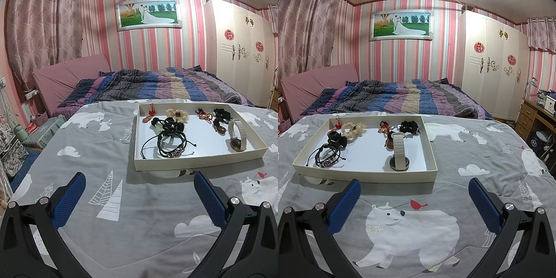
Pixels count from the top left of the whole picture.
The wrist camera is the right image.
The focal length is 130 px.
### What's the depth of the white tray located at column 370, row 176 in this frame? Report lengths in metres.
Approximately 0.224 metres.

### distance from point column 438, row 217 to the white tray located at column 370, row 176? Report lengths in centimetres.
Approximately 14.1 centimetres.

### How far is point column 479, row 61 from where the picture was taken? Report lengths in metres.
Approximately 1.903 metres.

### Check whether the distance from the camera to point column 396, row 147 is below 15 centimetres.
No.

